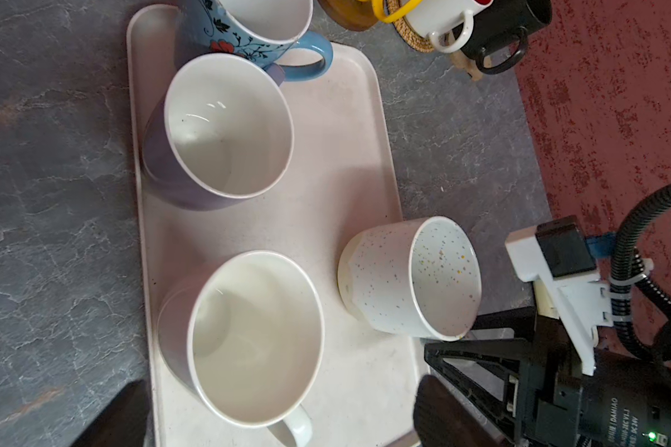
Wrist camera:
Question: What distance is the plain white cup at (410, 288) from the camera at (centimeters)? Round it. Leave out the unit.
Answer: 29

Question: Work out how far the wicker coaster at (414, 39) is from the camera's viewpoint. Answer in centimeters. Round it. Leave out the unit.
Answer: 50

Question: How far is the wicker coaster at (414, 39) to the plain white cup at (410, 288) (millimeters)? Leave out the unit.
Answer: 341

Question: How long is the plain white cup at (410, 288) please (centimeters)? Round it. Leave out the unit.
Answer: 12

